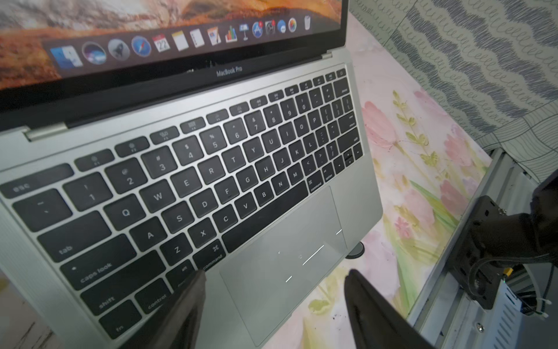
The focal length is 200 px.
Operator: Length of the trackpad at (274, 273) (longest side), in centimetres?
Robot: ~13.5cm
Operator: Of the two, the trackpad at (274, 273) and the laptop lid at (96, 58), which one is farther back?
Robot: The trackpad
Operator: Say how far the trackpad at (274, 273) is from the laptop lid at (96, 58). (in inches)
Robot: ~7.5in
